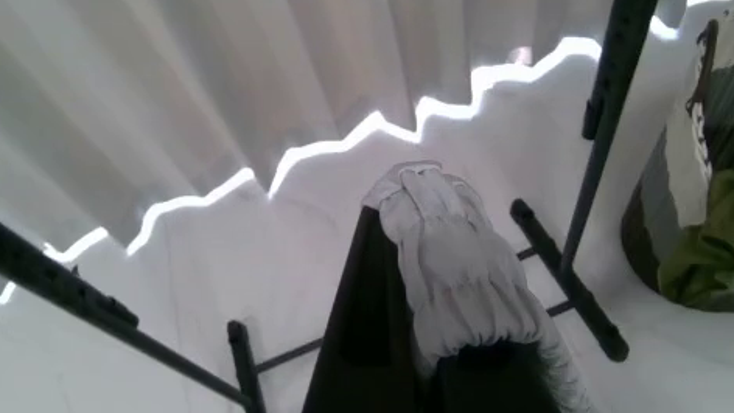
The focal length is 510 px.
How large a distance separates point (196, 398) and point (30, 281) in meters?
0.655

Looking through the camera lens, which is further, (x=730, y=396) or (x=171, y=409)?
(x=171, y=409)

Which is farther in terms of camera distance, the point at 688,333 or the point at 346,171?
the point at 346,171

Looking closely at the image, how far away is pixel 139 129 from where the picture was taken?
119.6cm

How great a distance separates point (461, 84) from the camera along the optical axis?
4.433 feet

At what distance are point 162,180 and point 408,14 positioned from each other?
0.768 m

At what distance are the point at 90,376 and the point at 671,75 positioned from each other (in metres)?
1.657

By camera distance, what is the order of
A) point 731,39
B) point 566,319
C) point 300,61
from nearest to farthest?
point 731,39 < point 566,319 < point 300,61

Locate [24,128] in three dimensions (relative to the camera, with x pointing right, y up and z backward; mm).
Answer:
(-730, 167, -1058)

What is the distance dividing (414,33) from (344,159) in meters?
0.382

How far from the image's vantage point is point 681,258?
65.6 cm

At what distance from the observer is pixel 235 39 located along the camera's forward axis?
44.21 inches

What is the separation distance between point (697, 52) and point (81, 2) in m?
1.033

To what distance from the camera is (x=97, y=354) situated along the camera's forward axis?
1203 mm

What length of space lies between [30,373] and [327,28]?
43.63 inches

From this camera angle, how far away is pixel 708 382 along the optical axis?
92.3cm

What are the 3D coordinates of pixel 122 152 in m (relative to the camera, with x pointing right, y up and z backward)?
(-0.612, 0.134, -1.251)

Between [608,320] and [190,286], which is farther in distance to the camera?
[190,286]

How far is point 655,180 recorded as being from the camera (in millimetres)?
876

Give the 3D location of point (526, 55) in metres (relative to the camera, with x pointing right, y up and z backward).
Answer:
(0.436, 0.414, -1.393)

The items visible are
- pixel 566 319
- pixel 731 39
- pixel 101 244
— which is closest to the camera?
pixel 731 39

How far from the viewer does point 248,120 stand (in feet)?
4.148

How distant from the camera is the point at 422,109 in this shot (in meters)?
1.402
